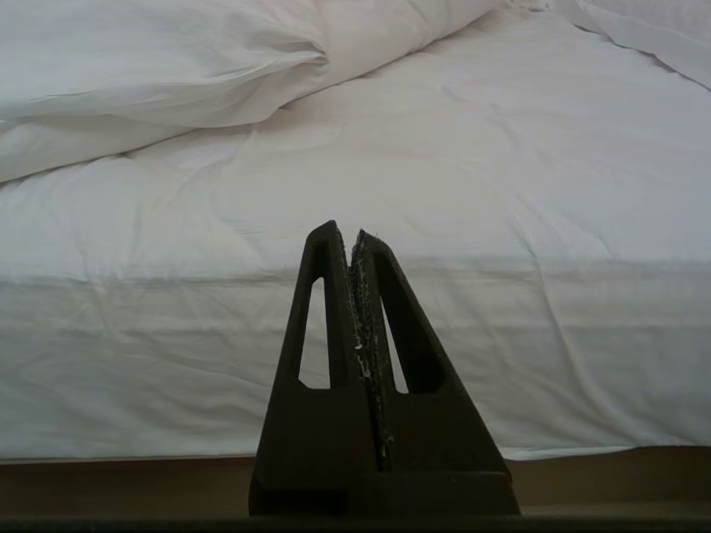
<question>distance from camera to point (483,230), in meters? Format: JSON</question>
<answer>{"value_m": 0.400}</answer>
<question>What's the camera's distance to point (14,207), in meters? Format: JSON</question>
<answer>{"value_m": 0.388}</answer>
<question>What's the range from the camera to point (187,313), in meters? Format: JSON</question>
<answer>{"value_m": 0.382}</answer>
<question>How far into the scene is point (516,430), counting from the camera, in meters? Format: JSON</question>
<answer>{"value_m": 0.478}</answer>
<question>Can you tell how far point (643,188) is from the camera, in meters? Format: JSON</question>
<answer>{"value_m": 0.459}</answer>
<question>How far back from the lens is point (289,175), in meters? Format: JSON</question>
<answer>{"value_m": 0.445}</answer>
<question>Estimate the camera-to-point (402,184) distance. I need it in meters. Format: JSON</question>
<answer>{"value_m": 0.438}</answer>
